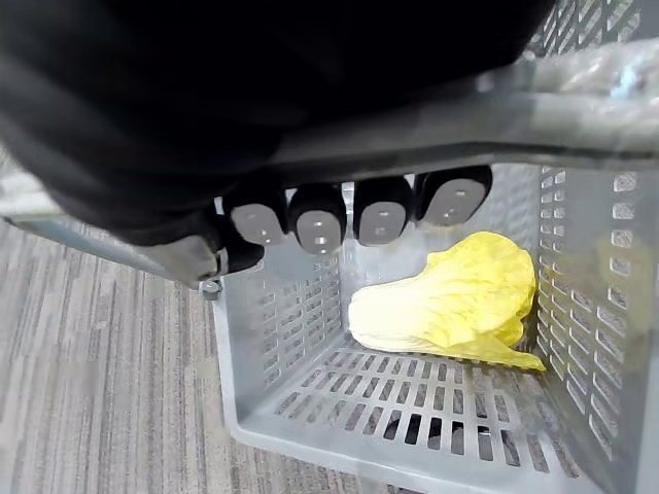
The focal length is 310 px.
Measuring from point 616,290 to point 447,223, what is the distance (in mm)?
111

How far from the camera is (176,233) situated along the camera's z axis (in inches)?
3.06

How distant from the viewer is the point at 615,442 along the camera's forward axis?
137 mm

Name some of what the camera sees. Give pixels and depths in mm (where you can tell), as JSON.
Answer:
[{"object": "pale cabbage", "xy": [453, 298]}, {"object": "grey plastic basket", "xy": [293, 329], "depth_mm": 305}]

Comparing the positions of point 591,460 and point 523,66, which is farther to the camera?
point 591,460

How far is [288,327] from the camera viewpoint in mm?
298

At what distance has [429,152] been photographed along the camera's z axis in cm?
6.6

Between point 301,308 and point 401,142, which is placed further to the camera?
point 301,308

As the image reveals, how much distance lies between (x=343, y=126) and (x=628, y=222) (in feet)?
0.458

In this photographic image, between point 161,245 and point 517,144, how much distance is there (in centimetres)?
8.5

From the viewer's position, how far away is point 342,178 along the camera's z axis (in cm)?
7.8

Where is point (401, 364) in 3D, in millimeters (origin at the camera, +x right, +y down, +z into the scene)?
(79, 105, 309)

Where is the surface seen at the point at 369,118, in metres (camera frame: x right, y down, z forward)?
(0.010, -0.028, 0.063)

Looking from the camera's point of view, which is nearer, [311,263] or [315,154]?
[315,154]

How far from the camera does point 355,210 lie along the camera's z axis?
8.6 cm

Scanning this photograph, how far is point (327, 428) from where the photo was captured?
0.236 metres

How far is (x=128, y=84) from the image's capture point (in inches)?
1.73

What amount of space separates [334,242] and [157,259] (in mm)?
51
